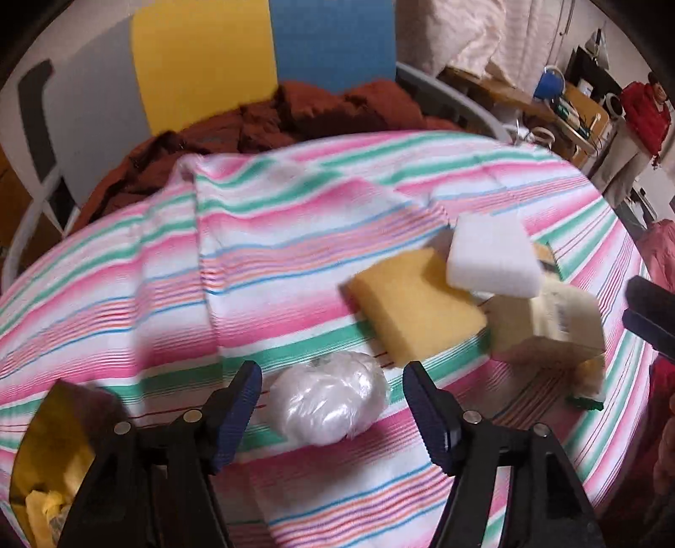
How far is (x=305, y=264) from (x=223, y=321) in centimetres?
7.0

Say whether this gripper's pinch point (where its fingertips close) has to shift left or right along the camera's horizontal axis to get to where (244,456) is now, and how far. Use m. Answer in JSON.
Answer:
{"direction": "left", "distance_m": 0.049}

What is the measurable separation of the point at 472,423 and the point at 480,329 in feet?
0.28

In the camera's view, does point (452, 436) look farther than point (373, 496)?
No

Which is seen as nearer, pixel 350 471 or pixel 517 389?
pixel 350 471

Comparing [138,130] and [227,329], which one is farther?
[138,130]

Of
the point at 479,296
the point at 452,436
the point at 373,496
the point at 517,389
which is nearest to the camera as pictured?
the point at 452,436

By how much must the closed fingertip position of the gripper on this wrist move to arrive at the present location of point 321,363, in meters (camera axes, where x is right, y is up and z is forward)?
(-0.005, 0.000, -0.002)

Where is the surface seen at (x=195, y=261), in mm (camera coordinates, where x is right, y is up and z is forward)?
(-105, 25, 180)

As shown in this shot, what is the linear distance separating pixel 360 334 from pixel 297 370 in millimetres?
56

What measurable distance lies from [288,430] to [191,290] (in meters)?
0.12

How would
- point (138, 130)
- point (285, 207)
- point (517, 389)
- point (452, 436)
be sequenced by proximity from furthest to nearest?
point (138, 130)
point (285, 207)
point (517, 389)
point (452, 436)

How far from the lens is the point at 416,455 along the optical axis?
0.13 m

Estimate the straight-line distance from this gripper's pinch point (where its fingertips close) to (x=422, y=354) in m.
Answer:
0.05

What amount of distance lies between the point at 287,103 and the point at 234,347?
0.50 m

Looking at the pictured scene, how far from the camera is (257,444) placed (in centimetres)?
12.4

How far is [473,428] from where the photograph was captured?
66 mm

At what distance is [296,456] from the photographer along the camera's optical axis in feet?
0.41

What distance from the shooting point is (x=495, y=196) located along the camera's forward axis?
241mm

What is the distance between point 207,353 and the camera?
0.15 metres

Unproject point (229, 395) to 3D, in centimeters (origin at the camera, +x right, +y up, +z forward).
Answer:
(-3.8, -3.7, 8.6)

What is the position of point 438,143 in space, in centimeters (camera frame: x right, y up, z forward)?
(13.3, 18.7, 26.3)

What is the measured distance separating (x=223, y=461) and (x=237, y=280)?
125mm

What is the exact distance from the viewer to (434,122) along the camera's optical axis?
0.29 metres

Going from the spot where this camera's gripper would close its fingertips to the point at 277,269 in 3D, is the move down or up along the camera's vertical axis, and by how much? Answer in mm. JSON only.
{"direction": "up", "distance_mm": 52}

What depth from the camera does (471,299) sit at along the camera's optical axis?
0.465 feet

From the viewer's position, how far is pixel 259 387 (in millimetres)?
110
